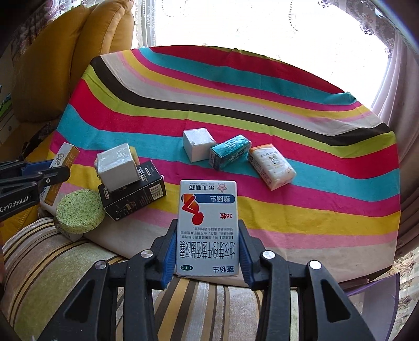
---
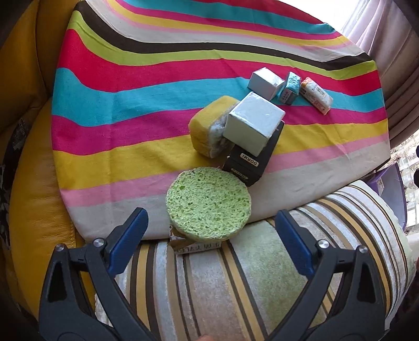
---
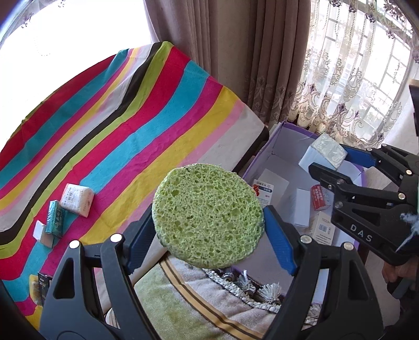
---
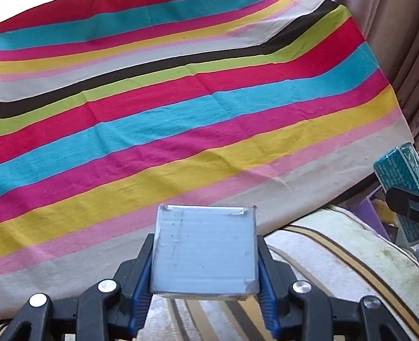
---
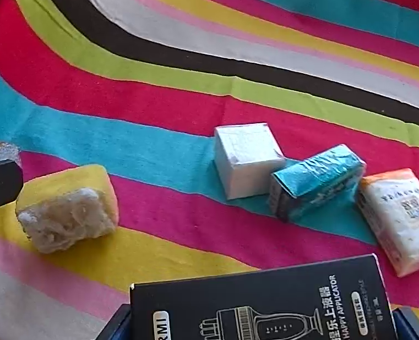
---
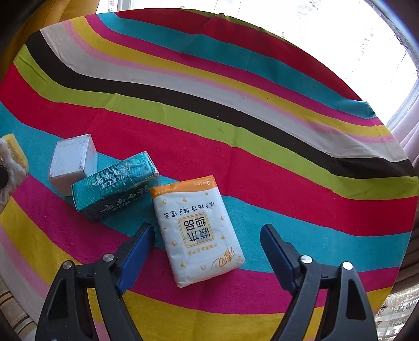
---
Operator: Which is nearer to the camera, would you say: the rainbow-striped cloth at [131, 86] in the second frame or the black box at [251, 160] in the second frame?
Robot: black box
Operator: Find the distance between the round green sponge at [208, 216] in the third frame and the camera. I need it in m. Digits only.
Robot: 0.098
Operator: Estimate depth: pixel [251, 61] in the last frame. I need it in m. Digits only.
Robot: 0.299
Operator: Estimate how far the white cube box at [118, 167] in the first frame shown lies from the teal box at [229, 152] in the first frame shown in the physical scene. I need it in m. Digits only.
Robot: 0.155
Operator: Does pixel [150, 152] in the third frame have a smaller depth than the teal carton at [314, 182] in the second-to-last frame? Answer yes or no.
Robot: no
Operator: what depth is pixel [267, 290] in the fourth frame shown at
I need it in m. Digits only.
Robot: 0.079
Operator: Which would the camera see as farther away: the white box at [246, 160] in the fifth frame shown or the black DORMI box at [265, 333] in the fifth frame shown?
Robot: white box
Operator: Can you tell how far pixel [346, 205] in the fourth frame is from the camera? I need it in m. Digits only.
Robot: 0.284
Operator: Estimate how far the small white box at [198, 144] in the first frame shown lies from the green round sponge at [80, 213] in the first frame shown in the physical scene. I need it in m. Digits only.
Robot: 0.194
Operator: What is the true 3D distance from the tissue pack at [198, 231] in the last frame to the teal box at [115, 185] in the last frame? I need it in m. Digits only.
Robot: 0.067
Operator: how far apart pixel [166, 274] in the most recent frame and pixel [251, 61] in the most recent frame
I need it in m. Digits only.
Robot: 0.426
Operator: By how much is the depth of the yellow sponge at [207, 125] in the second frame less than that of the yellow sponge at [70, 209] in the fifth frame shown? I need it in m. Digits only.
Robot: 0.051
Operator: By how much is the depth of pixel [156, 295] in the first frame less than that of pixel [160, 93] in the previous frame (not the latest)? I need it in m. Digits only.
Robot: 0.230
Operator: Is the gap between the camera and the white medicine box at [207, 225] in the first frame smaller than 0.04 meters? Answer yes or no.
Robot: no
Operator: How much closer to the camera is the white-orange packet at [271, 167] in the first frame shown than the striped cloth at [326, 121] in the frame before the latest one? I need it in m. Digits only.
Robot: 0.086
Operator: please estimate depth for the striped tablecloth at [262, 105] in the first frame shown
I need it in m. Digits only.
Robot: 0.426
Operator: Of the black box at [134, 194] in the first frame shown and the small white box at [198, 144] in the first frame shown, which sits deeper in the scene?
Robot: small white box
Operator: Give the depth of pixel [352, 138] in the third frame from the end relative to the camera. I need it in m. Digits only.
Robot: 0.343
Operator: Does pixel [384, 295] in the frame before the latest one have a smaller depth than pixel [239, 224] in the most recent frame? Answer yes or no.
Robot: yes
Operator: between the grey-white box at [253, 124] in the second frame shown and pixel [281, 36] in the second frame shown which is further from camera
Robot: pixel [281, 36] in the second frame shown
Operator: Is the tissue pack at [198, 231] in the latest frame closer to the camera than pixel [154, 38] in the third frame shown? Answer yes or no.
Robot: yes
